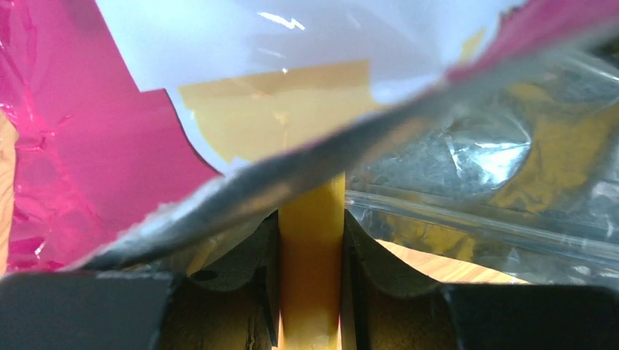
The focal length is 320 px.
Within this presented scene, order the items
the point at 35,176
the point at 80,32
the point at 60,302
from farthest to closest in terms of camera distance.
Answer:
the point at 35,176 > the point at 80,32 > the point at 60,302

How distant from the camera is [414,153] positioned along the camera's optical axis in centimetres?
19.5

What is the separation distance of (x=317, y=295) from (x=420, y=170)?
0.116m

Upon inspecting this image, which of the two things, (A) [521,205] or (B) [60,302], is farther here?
(A) [521,205]

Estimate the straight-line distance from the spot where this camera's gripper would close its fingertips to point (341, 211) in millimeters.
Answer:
40

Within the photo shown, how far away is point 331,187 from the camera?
0.355 ft

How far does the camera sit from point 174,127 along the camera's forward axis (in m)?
0.174

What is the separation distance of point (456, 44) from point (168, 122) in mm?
162

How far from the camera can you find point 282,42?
0.160m

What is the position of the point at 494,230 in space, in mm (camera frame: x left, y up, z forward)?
(-115, -34, 201)

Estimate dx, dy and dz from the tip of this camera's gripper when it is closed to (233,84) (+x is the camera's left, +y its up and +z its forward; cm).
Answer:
(4.2, 6.7, 1.8)

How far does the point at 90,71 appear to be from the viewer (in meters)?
0.165

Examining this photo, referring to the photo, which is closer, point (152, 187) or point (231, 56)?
point (231, 56)

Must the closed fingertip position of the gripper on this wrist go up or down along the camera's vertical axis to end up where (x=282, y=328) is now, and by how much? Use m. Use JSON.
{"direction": "down", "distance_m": 0.037}

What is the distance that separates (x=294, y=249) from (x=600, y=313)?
8.6 centimetres

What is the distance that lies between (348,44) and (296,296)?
0.125 m

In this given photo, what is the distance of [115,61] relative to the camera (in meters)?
0.163

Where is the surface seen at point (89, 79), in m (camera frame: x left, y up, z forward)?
(0.120, 0.053, 0.166)

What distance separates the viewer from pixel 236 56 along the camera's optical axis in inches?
6.40

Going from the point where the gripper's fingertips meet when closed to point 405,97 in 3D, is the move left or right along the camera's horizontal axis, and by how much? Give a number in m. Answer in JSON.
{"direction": "right", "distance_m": 0.051}

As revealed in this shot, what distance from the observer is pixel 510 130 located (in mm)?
190

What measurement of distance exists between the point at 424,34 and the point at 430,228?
0.380 ft

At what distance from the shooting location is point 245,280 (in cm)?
6.9

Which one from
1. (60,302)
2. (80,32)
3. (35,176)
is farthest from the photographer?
(35,176)

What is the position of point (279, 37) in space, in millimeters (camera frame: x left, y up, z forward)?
(18, 71, 160)

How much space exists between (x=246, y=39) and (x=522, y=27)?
146mm

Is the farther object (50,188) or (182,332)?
(50,188)
